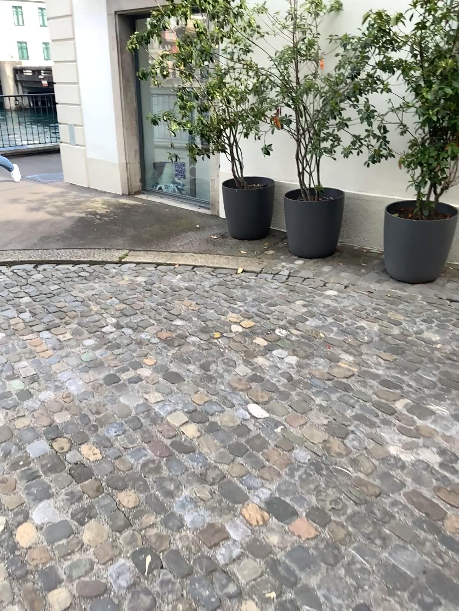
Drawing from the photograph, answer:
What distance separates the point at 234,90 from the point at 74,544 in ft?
11.0

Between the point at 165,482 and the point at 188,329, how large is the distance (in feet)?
4.62

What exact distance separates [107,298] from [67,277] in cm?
68

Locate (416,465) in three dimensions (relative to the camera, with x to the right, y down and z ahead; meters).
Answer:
(0.78, 0.70, 2.12)

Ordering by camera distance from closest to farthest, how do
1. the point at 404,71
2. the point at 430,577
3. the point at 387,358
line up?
the point at 430,577 → the point at 387,358 → the point at 404,71

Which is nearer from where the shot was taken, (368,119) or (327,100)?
(368,119)

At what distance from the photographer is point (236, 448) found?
7.38 ft

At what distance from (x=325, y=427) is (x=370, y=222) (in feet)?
9.05

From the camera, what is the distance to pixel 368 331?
10.7 feet

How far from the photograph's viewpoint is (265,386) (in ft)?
8.89

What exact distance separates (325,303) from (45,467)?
2.24 metres

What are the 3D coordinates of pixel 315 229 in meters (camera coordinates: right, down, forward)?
(0.76, -0.61, 4.43)

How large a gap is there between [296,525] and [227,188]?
3.63 m

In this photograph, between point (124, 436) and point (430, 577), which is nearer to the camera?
point (430, 577)

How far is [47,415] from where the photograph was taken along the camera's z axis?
2527 mm

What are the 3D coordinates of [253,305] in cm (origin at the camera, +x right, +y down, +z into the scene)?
(18, 5, 369)

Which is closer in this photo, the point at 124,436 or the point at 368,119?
the point at 124,436

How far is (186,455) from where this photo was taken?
222 cm

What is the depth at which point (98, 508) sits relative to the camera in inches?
77.4

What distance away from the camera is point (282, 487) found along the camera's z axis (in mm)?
2025

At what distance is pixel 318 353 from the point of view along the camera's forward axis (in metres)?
3.03

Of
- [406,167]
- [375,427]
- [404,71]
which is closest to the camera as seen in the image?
[375,427]

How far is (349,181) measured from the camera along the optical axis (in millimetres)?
4750
